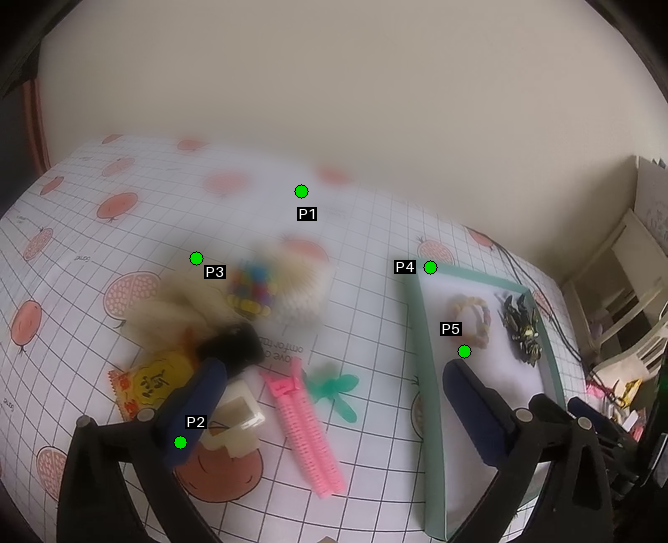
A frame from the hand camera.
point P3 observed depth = 25cm
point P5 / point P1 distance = 31cm
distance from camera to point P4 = 29cm
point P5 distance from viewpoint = 25cm
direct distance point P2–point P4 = 29cm
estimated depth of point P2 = 6cm
